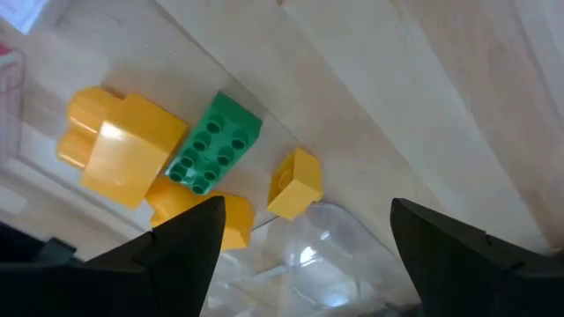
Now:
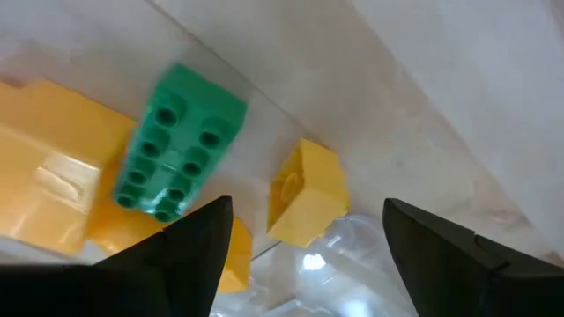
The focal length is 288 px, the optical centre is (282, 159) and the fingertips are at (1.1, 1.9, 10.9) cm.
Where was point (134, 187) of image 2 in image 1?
[183, 168]
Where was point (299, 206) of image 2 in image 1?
[288, 192]
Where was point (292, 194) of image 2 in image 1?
[285, 184]
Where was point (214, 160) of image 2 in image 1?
[238, 157]
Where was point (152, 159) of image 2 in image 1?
[198, 152]
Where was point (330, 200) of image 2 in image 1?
[310, 189]
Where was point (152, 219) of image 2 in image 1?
[190, 190]
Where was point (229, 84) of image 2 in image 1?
[252, 108]
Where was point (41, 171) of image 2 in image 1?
[131, 153]
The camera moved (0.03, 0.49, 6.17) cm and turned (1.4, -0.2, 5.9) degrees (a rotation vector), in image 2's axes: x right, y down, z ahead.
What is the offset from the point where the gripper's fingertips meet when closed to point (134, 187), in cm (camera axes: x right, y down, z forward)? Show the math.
In image 1: (183, 168)
Lens distortion: small
Corrected for the turn = (183, 168) rotated by (-1.4, 0.2, -5.9) degrees = (186, 185)
Parallax in x = 186 − 134 = 52 px
Pixels from centre = 186 − 282 = -96 px
Depth = (focal length × move right − pixels from centre × move ahead) / parallax = (288 × 0.03 − (-96) × 6.17) / 52 = (8.64 − (-592.32)) / 52 = 600.96 / 52 = 11.6 cm
Right of the camera = (x − centre x) × depth / focal length = (134 − 282) × 11.6 / 288 = -6.0 cm
Down from the camera = (y − centre y) × depth / focal length = (187 − 159) × 11.6 / 288 = 1.1 cm
Offset = (right, down, depth) − fingertips = (-6.0, 1.1, 11.6) − (1.1, 1.9, 10.9) = (-7.1, -0.8, 0.7) cm
Between the fingers? no
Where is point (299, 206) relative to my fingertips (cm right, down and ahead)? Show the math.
In image 1: (288, 192)
Lens distortion: small
Corrected for the turn = (288, 192) rotated by (-1.4, 0.2, -5.9) degrees = (293, 198)
Parallax in y = 198 − 206 = -8 px, too small to triangulate
Depth by eye ≈ 11.2 cm
Right of the camera = (x − centre x) × depth / focal length = (299 − 282) × 11.2 / 288 = 0.7 cm
Down from the camera = (y − centre y) × depth / focal length = (206 − 159) × 11.2 / 288 = 1.8 cm
Offset = (right, down, depth) − fingertips = (0.7, 1.8, 11.2) − (1.1, 1.9, 10.9) = (-0.4, -0.1, 0.3) cm
Between the fingers? yes
